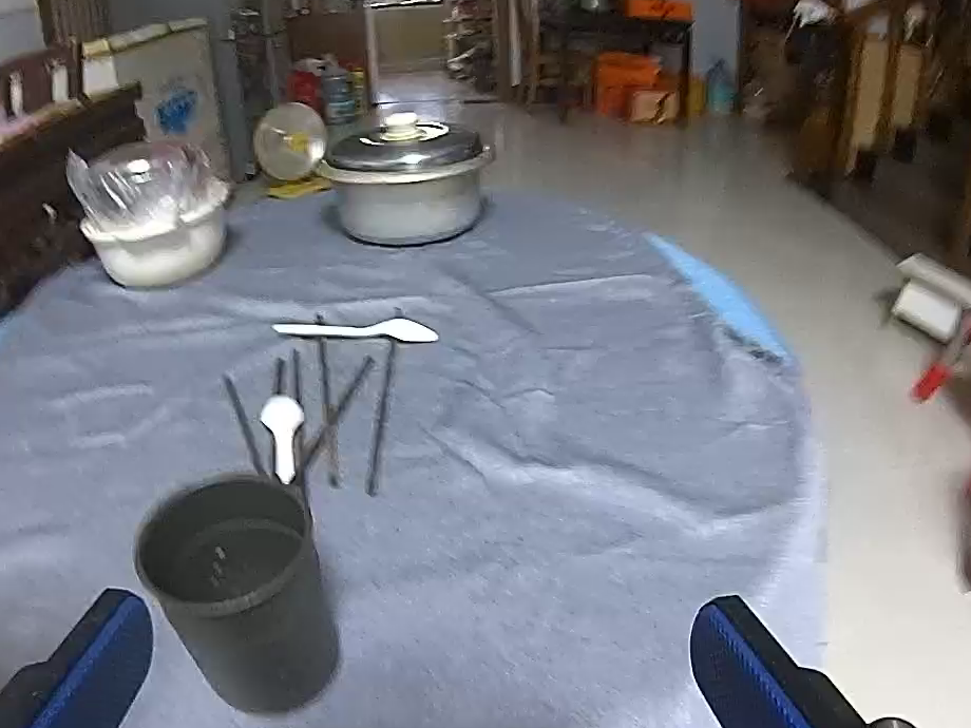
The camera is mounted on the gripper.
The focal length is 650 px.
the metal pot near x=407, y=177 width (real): 7.7 inches
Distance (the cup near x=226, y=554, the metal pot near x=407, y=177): 19.9 inches
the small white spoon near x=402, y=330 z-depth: 23.2 inches
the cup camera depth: 11.7 inches
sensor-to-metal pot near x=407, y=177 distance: 26.7 inches
